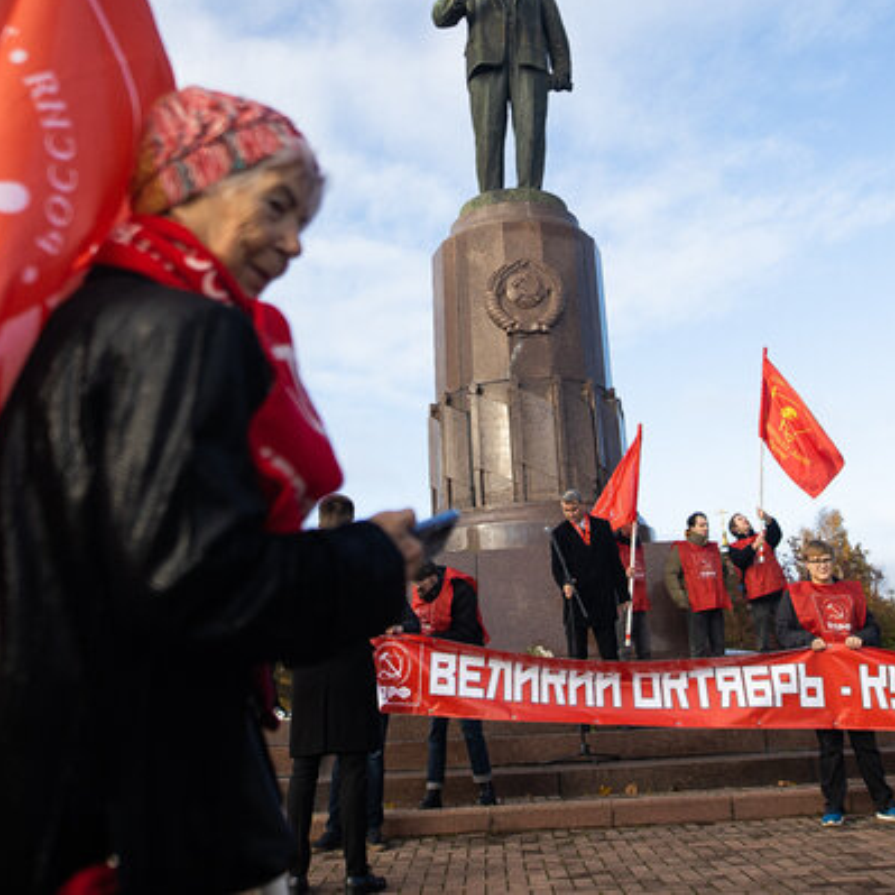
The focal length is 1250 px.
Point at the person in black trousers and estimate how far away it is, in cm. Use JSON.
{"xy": [339, 736], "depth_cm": 456.0}
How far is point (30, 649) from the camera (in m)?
1.614
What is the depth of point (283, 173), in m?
1.886
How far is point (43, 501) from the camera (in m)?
1.677
